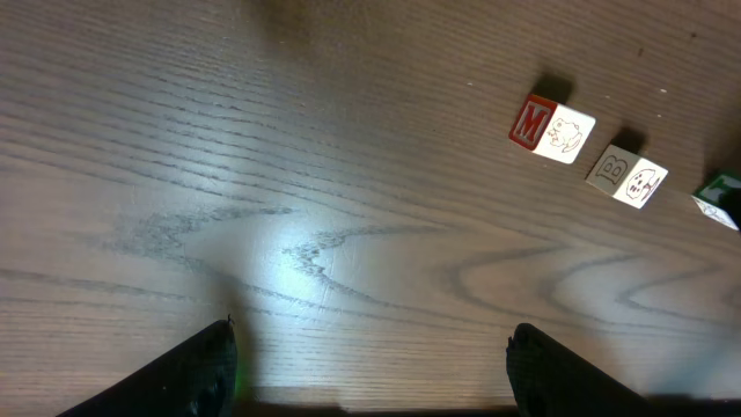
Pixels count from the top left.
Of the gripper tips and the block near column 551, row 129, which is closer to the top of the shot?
The block near column 551, row 129 is nearer the top of the shot than the gripper tips.

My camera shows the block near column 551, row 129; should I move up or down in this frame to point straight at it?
Go up to aim at the block near column 551, row 129.

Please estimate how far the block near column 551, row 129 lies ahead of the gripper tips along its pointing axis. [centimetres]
Around 14.1 cm to go.

